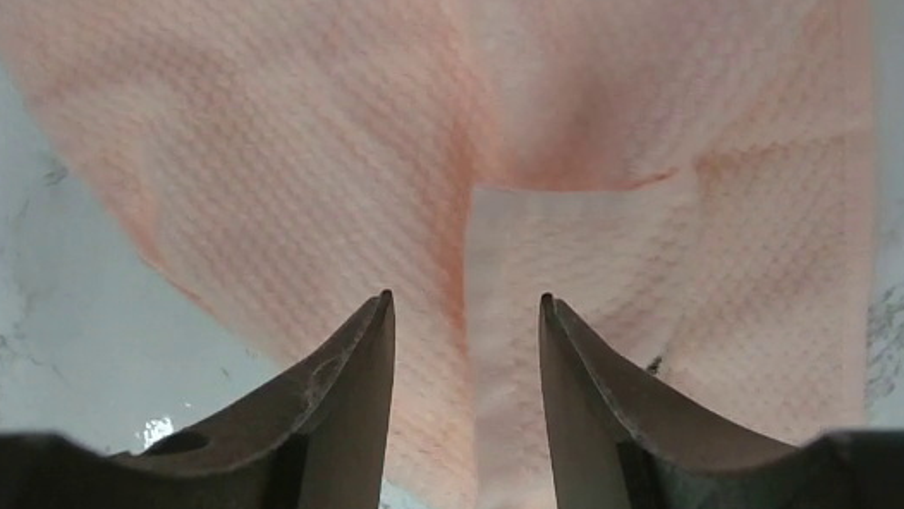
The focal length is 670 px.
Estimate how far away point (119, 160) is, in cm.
20.5
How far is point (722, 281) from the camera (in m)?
0.205
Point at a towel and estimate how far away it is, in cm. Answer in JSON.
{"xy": [466, 59], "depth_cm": 18.9}
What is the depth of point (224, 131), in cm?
19.9
